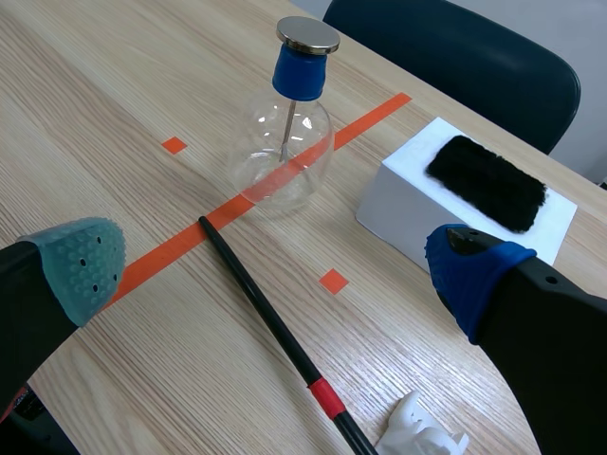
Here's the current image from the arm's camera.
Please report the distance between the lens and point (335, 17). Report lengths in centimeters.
Point (335, 17) sits about 63.5 cm away.
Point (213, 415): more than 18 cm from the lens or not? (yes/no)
Yes.
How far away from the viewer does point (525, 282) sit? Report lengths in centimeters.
Depth: 7.8 cm.
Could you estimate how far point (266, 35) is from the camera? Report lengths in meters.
Looks like 0.561 m.
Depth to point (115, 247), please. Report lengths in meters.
Close to 0.102 m.
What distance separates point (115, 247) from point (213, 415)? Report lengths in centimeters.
The distance is about 18.6 cm.
